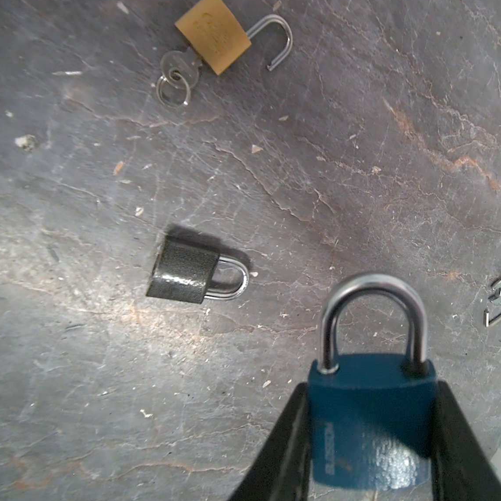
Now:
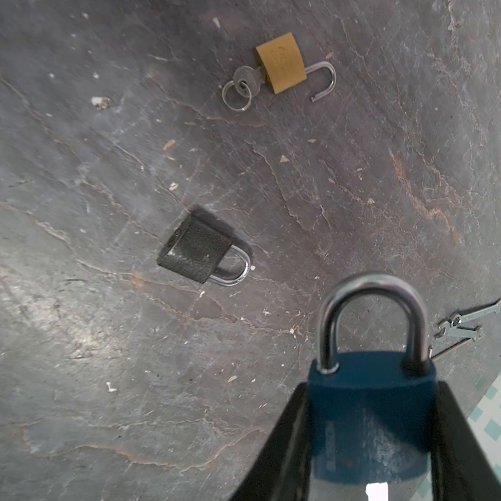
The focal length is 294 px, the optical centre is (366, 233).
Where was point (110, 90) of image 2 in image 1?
[31, 126]
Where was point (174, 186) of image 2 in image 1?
[139, 211]
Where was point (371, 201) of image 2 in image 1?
[376, 169]
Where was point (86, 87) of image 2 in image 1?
[5, 130]
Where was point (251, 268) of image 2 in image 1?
[253, 275]
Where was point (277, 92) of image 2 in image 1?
[220, 72]
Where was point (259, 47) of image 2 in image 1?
[178, 22]
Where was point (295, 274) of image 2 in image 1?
[305, 270]
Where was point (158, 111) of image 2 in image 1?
[93, 134]
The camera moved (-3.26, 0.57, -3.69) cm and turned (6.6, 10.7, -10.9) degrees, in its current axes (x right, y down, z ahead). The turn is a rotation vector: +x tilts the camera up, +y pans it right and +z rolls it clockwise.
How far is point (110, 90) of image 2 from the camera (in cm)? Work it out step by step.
In image 1: (31, 126)
Lens distortion: small, but non-square pixels can throw off triangulation
Depth ≈ 14.0 cm
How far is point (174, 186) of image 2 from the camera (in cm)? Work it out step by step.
In image 1: (139, 211)
Lens distortion: small
With the camera's turn undone = (139, 211) rotated by (-6.6, -10.7, 10.9) degrees = (46, 188)
Shift in x = 46 - 174 = -128 px
Pixels from centre = 46 - 366 = -320 px
Depth = (focal length · move right - pixels from centre · move ahead) / shift = (294 · (-3.26) - (-320) · (-3.69)) / (-128) = (-958.44 - 1180.8) / (-128) = -2139.24 / (-128) = 16.7 cm
